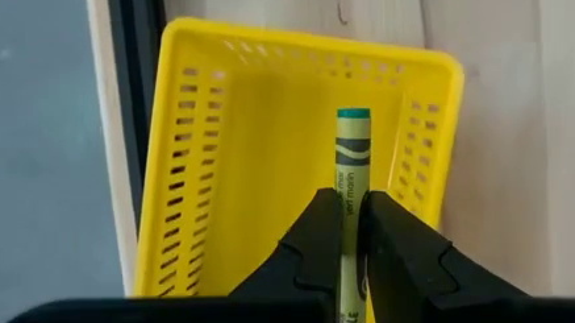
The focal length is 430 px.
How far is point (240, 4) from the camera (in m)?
0.214
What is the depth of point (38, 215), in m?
1.136
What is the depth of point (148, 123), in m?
0.205
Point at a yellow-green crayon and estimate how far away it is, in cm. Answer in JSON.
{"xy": [354, 117], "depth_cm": 9.8}
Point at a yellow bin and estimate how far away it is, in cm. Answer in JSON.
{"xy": [254, 83], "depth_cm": 21.0}
